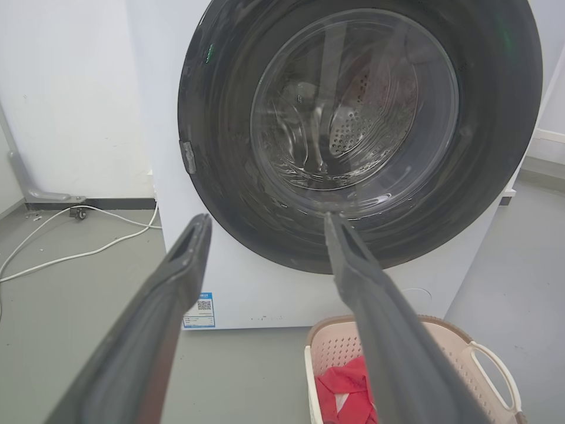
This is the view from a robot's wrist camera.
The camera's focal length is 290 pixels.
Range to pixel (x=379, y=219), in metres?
0.499
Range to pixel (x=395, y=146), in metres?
0.497
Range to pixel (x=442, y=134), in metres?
0.442
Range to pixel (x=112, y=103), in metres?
0.941
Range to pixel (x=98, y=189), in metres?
1.118
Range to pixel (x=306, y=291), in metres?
0.614
